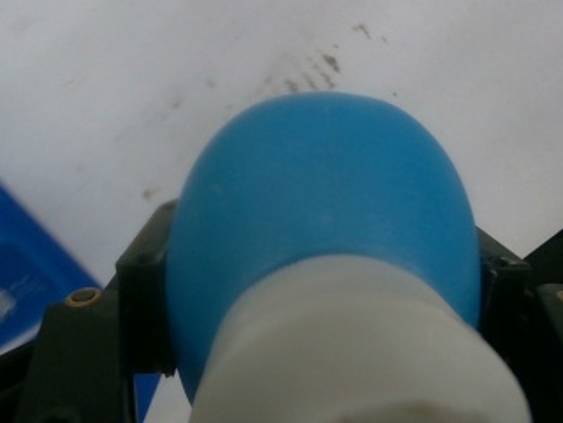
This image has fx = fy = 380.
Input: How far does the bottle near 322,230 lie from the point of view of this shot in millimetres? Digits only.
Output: 67
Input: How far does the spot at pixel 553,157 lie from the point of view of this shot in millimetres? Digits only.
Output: 326
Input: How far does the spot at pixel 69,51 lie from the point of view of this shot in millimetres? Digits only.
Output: 280
